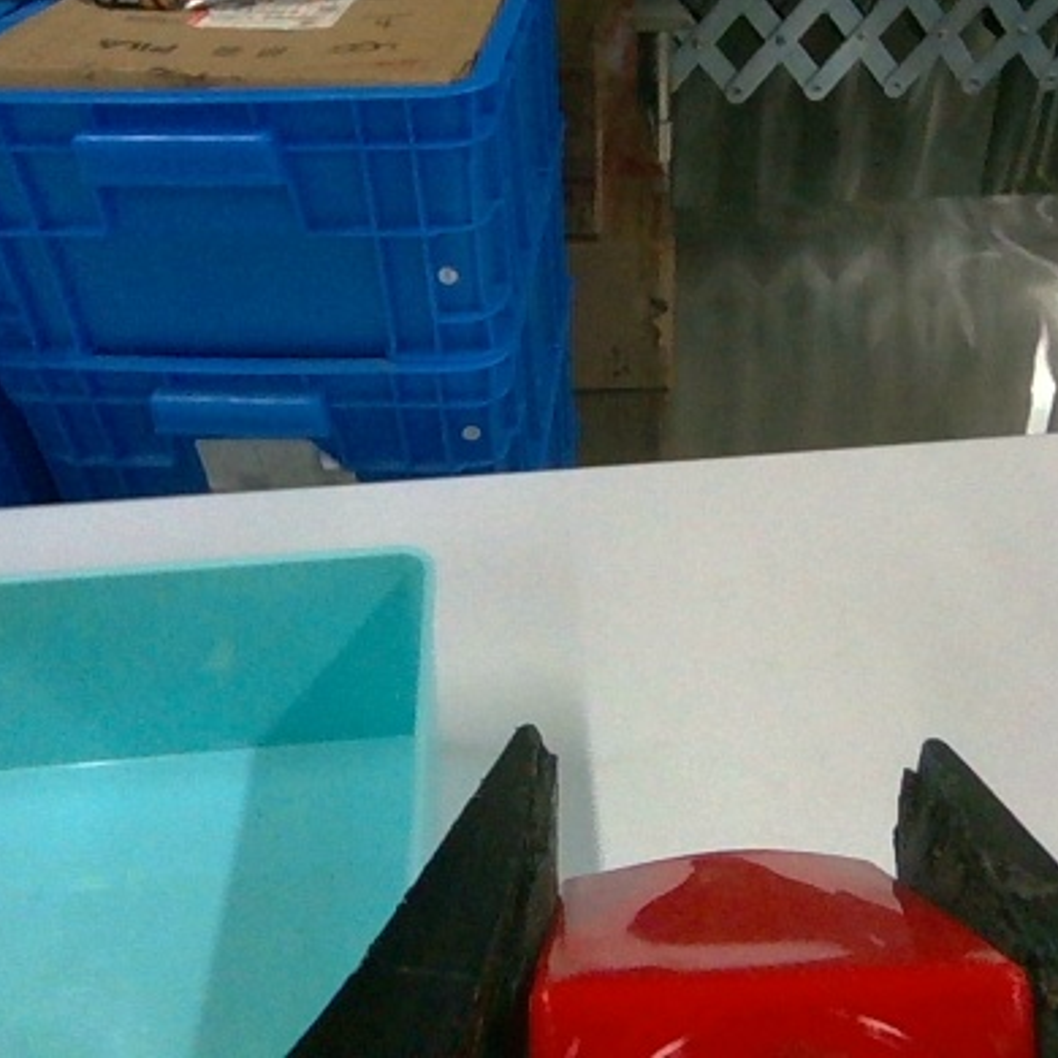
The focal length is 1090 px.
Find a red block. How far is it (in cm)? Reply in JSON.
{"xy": [782, 956], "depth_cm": 6.8}
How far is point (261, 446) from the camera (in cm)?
66.6
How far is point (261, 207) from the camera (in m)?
0.575
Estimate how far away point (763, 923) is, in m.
0.074
